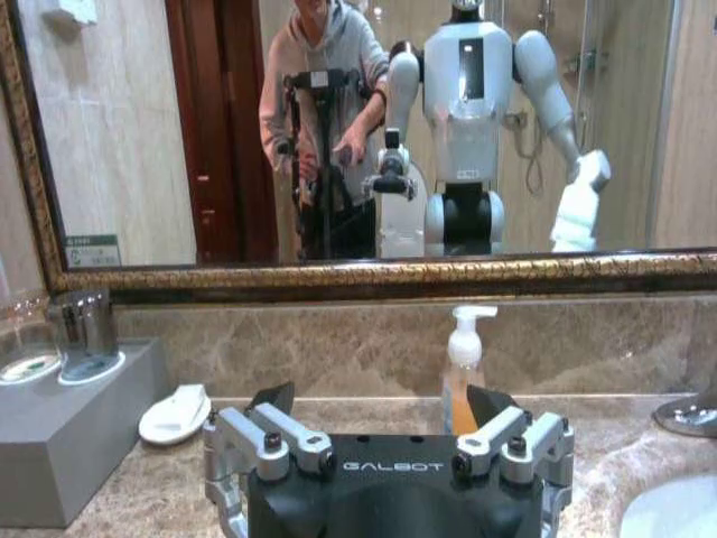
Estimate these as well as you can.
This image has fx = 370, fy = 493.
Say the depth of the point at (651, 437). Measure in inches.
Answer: 14.5
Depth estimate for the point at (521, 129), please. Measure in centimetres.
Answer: 188.9
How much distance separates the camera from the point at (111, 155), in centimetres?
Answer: 64.4
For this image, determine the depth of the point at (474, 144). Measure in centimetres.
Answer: 84.7
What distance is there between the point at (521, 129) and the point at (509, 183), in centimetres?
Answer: 21.5
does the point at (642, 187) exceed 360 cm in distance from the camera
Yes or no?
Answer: no
